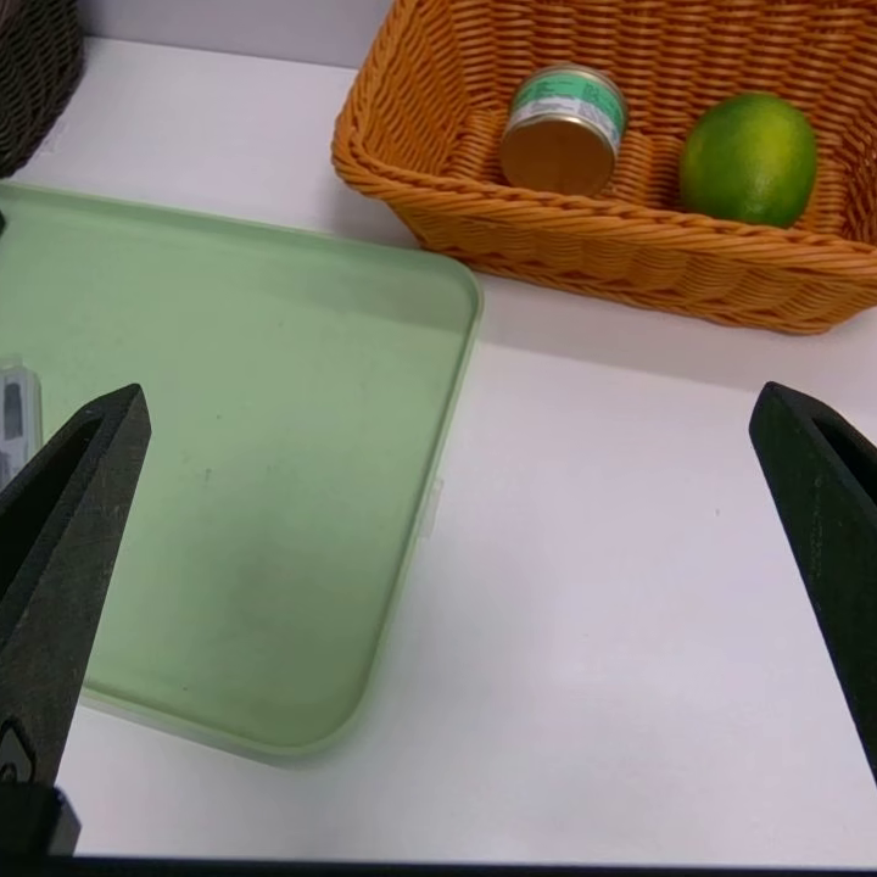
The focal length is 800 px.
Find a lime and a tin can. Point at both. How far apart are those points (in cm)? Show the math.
Lime: pixel (748, 156), depth ~ 38.5 cm
Tin can: pixel (564, 129), depth ~ 40.9 cm
Gap in the image plane ~ 8.7 cm
Depth gap = 40.9 - 38.5 = 2.4 cm
Total distance = sqrt(gap in the image plane**2 + depth gap**2) = sqrt(8.7**2 + 2.4**2) = 9.0 cm
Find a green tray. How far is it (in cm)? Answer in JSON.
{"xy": [289, 333], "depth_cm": 43.4}
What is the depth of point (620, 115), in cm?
42.1
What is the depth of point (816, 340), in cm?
41.8
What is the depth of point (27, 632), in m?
0.084
